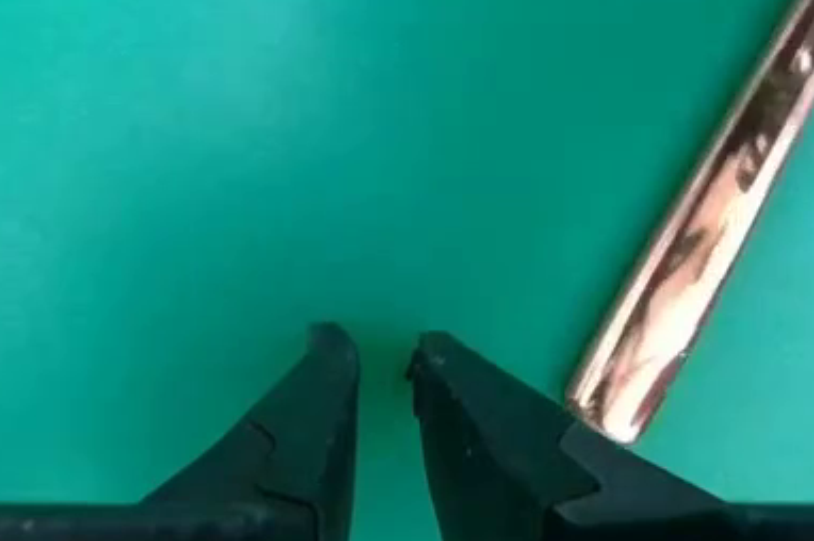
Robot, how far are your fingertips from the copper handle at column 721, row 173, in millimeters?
Right now, the copper handle at column 721, row 173 is 63 millimeters from the gripper tips.
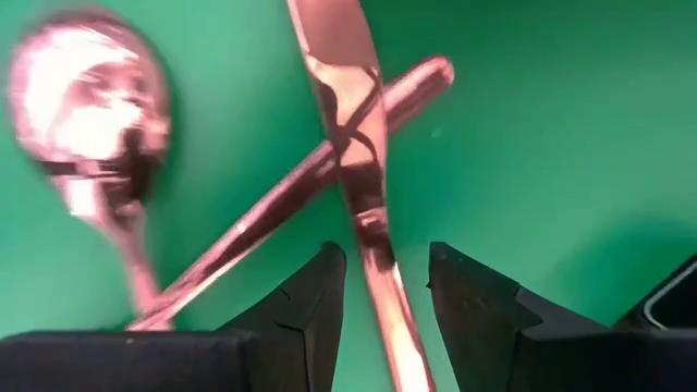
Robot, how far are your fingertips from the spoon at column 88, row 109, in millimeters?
Right now, the spoon at column 88, row 109 is 91 millimeters from the gripper tips.
